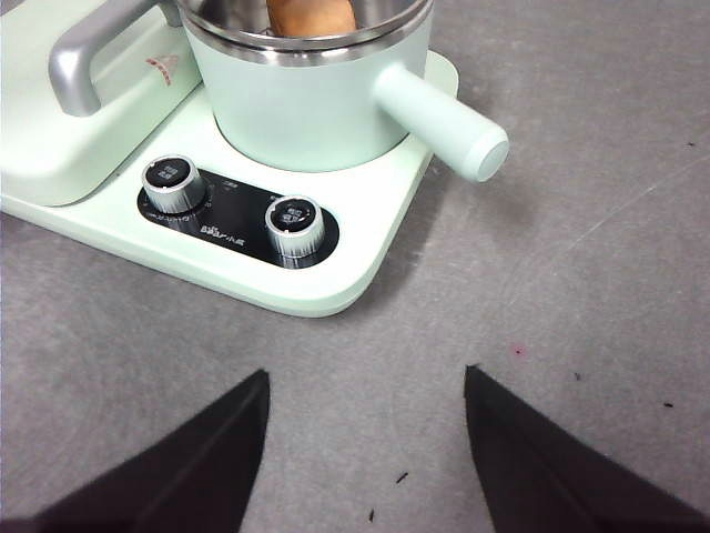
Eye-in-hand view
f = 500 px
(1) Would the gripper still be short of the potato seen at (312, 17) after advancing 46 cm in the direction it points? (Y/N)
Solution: N
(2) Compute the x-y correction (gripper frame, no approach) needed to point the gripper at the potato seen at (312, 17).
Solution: To center the potato seen at (312, 17) on the tool axis, the gripper moves 3.1 cm to the left and 10.1 cm up.
